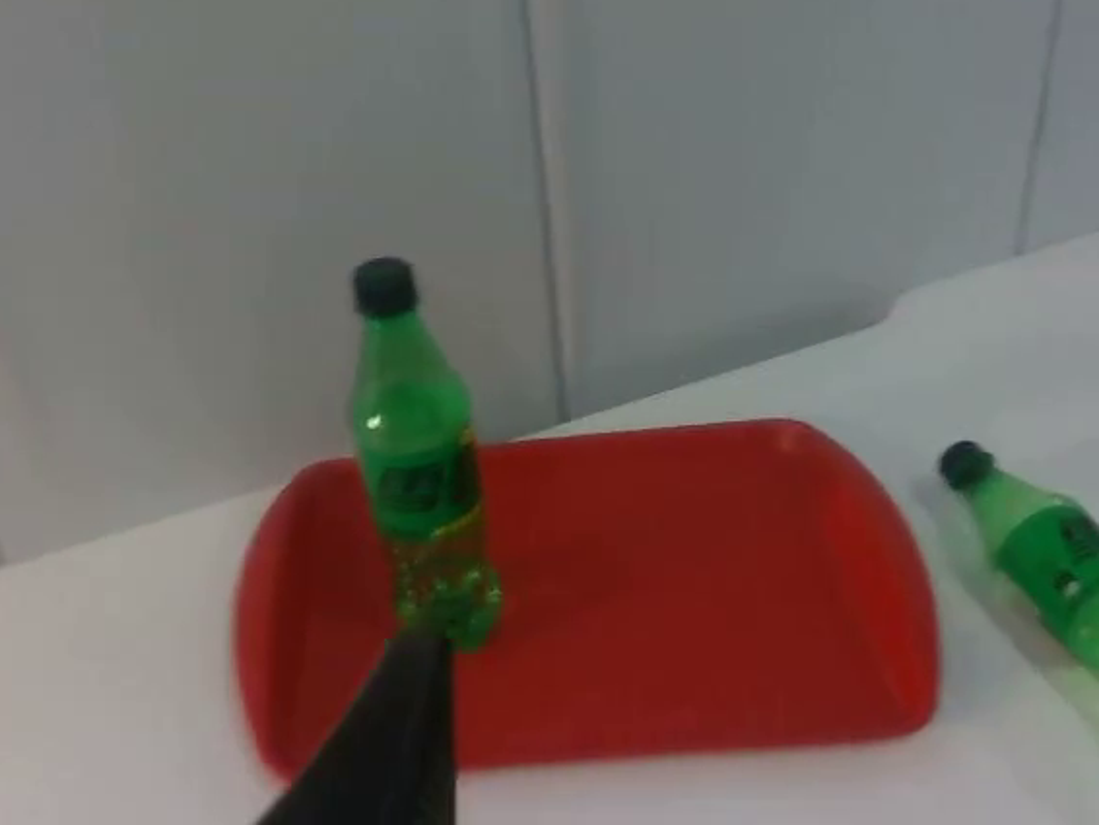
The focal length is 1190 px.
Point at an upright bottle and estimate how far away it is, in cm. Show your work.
Location: (416, 459)
Edges: (360, 466), (477, 446)
Size in the image = √((477 - 360)² + (466 - 446)²) = 119 px
Physical size ≈ 5.9 cm
Depth = focal length · physical size / size in the image = 1190 · 5.9 / 119 = 59.0 cm
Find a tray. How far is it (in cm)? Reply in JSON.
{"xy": [692, 575], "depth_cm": 69.8}
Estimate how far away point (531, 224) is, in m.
0.767
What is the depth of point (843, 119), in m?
0.817
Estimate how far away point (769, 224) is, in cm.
84.6
